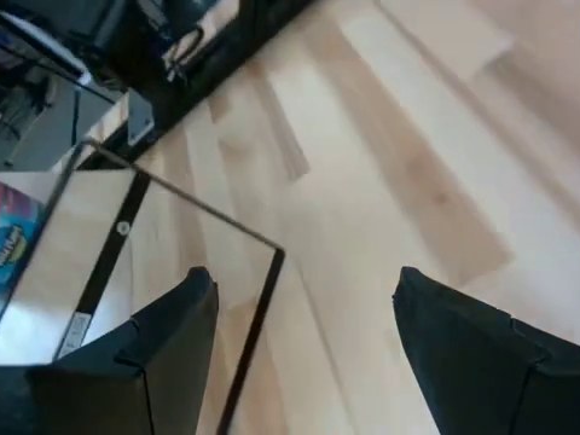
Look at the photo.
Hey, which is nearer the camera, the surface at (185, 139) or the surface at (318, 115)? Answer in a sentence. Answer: Looking at the surface at (185, 139) and the surface at (318, 115), the camera sits closer to the surface at (318, 115).
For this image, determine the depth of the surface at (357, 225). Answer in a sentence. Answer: The distance between the camera and the surface at (357, 225) comes out to 30.2 cm.
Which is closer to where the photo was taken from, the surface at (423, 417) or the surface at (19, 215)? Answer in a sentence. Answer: In the depth comparison of the surface at (423, 417) and the surface at (19, 215), the closer one is the surface at (423, 417).
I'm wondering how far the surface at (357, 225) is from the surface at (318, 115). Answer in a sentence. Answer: The surface at (318, 115) and the surface at (357, 225) sit about 12.9 cm from each other.
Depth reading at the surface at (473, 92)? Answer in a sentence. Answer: Looking through the camera, the surface at (473, 92) is about 29.3 cm away.
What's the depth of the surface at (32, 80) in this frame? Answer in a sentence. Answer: The surface at (32, 80) is at a depth of 409.0 cm.
